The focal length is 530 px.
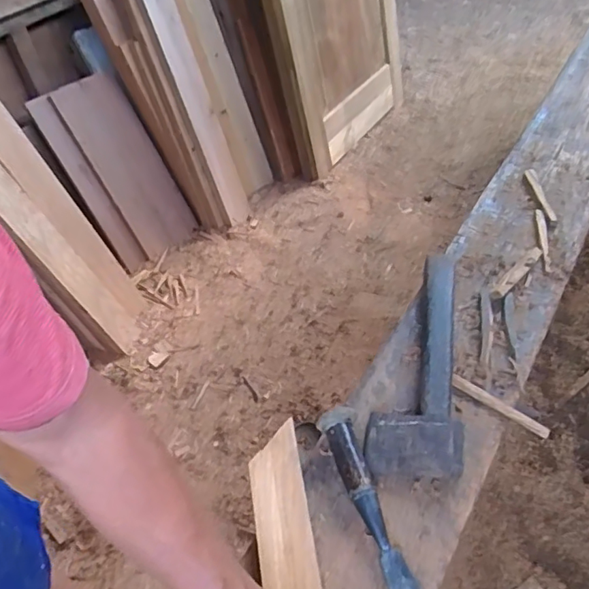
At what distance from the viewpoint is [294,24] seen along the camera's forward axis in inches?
60.37

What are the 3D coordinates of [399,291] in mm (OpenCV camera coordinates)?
(329, -8, 1667)

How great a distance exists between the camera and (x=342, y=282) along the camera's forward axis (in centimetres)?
167.6

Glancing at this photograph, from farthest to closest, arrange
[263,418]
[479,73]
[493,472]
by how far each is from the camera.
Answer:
[479,73], [263,418], [493,472]

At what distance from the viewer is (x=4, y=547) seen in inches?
24.63

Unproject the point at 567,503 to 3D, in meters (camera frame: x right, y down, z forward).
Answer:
(0.519, 0.398, 0.999)

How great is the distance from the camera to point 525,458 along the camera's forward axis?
1.084 metres

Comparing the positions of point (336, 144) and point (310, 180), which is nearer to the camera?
point (310, 180)

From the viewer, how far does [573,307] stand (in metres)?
1.217

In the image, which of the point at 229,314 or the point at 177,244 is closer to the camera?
the point at 229,314

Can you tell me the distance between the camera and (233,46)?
1.706 metres

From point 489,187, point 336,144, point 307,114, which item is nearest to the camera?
point 489,187

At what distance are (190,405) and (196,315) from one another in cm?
29.7

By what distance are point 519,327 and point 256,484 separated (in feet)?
1.371

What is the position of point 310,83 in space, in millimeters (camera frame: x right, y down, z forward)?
(51, -653, 1668)

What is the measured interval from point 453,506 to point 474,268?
37.0cm

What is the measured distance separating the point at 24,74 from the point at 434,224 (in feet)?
4.617

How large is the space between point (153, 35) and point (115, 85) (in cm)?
26.1

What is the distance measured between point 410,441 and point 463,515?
95mm

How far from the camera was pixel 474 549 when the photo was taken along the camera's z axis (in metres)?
0.988

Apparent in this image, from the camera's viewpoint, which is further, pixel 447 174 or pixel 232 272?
pixel 447 174

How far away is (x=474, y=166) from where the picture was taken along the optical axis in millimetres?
2129

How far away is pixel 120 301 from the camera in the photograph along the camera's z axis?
147.0cm
